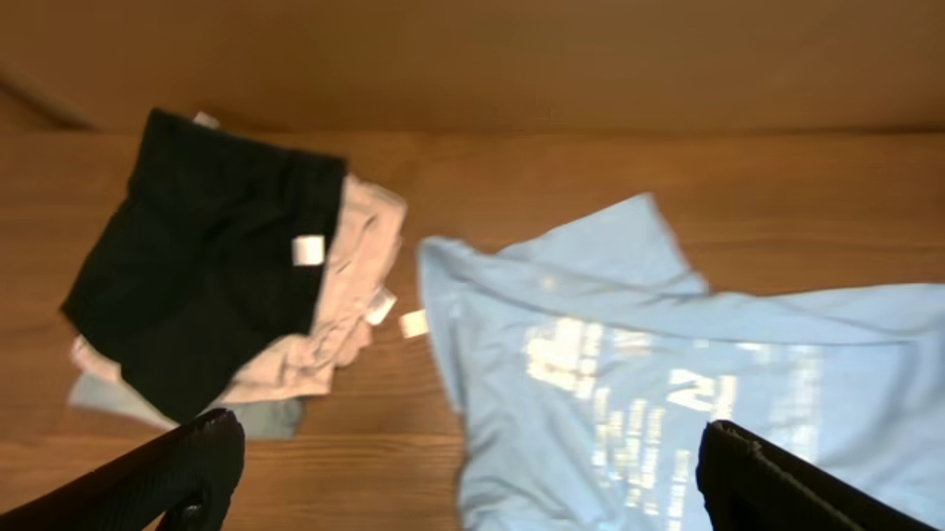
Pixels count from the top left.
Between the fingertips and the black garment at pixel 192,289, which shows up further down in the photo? the fingertips
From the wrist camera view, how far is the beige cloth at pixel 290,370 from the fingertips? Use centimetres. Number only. 40.8
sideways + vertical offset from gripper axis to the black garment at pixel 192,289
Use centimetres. left: 25.6, down: 13.8
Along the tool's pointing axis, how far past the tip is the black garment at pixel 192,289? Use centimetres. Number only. 30.9
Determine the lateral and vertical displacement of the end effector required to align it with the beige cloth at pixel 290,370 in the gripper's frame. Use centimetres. left: 17.6, down: 21.9
